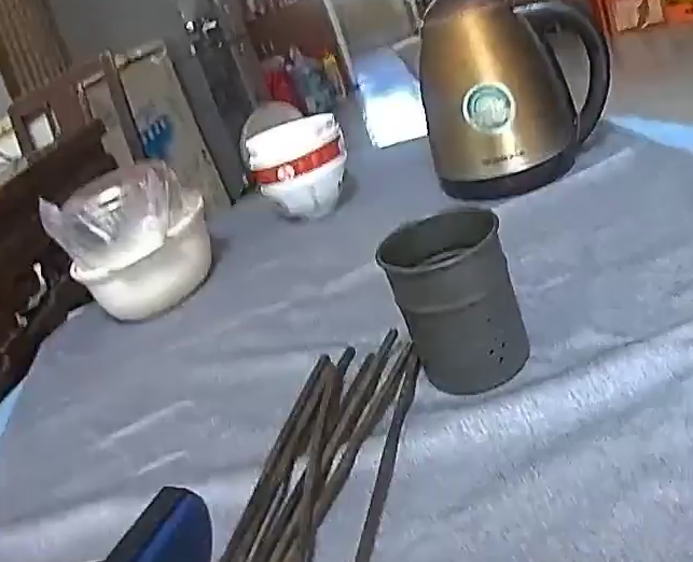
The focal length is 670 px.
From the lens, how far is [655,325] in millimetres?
392

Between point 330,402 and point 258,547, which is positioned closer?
point 258,547

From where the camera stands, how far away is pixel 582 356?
1.289ft

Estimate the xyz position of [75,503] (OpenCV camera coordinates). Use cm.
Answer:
(-20.4, 15.7, 43.8)

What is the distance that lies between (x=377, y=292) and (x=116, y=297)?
0.995 ft

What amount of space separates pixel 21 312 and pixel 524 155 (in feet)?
2.297

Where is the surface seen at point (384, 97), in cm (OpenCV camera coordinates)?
(20.3, -110.3, 388.9)

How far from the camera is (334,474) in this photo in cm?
37.7

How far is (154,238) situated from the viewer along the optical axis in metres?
0.681

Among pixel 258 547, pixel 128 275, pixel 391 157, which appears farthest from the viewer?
pixel 391 157

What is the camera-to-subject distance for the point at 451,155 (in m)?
0.641

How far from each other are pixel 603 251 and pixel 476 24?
0.840 ft

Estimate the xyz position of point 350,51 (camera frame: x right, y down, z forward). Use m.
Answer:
(-0.013, -1.738, 4.834)

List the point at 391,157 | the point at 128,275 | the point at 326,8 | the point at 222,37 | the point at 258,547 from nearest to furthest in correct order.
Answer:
1. the point at 258,547
2. the point at 128,275
3. the point at 391,157
4. the point at 222,37
5. the point at 326,8

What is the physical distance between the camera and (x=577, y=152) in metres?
0.657

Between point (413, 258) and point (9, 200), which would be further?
point (9, 200)

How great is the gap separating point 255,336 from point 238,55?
3.606 m

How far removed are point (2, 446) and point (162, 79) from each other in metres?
2.383

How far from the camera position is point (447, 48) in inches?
23.67

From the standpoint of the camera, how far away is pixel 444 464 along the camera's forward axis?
14.03 inches

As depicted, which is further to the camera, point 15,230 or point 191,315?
point 15,230

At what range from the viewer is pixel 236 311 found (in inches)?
24.00

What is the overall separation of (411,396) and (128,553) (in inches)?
12.68
